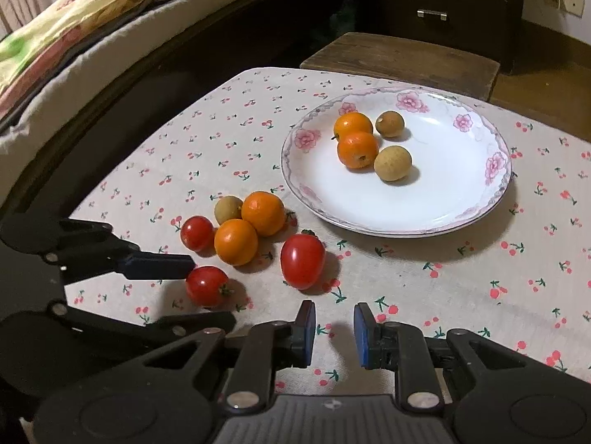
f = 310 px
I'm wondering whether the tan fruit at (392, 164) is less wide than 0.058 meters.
yes
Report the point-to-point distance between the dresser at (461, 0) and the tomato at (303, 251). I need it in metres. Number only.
0.931
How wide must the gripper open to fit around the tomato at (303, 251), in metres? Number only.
0.028
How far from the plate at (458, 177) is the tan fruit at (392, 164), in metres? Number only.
0.059
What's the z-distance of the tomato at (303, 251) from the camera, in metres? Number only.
0.193
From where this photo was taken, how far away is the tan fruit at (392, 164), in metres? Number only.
0.229
